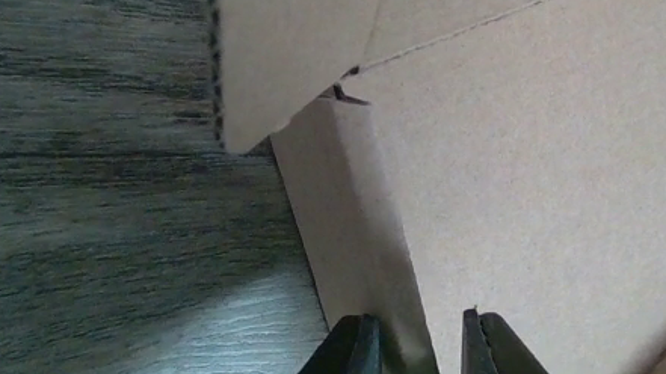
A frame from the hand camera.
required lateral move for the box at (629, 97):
Right
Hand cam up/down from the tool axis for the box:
Up
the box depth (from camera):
158mm
